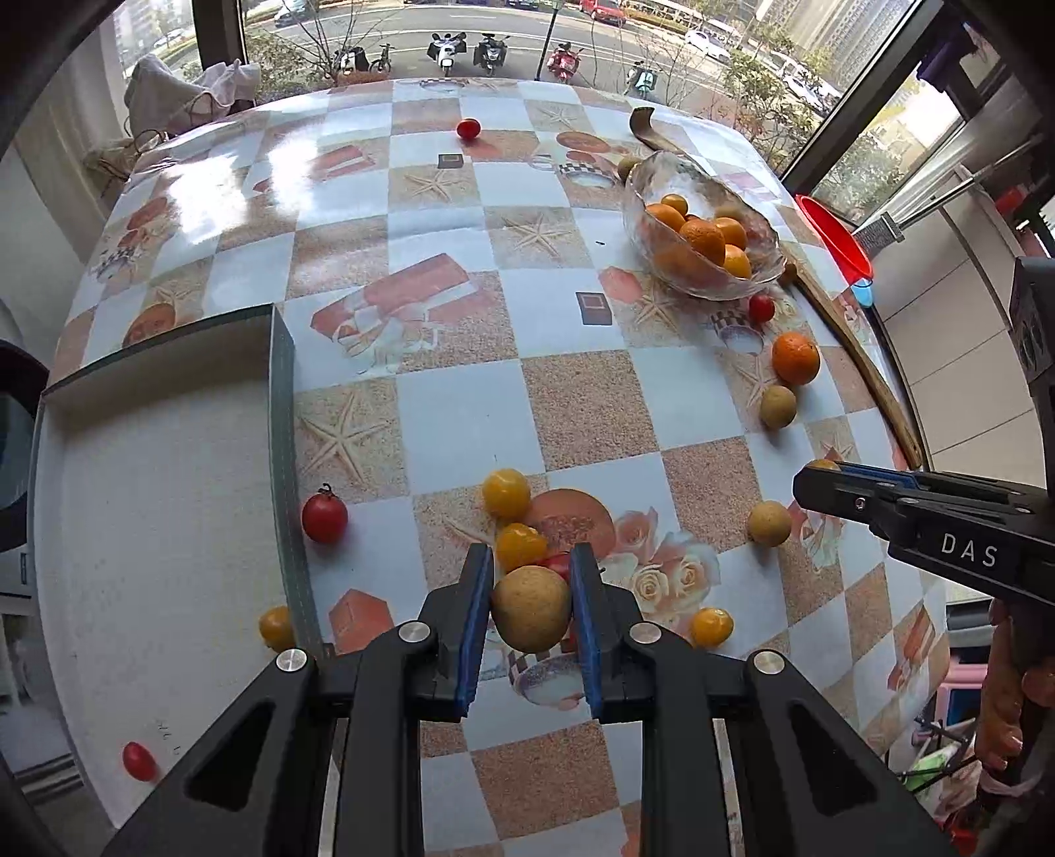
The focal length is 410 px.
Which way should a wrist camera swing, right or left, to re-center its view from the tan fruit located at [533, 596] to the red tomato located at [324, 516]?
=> left
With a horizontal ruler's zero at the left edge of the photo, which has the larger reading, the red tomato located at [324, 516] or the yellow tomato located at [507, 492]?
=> the yellow tomato
